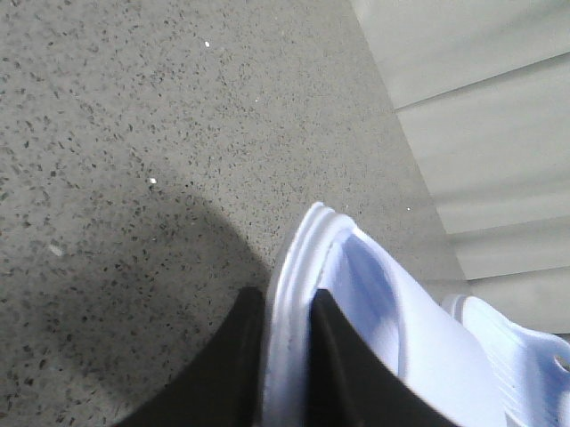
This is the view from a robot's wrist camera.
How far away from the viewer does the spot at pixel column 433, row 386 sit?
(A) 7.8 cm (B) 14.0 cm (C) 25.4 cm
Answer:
(B)
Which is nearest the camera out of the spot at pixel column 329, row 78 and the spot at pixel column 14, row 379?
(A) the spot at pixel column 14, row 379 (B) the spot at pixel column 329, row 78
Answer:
(A)
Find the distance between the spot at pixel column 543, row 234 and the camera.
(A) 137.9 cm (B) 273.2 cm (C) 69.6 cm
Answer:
(C)
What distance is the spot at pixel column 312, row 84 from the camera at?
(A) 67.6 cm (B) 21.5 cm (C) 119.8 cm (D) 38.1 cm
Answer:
(D)
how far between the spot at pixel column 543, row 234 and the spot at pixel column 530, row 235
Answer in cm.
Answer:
1.8 cm
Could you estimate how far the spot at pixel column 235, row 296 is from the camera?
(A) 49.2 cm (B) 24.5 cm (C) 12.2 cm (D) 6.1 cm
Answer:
(B)
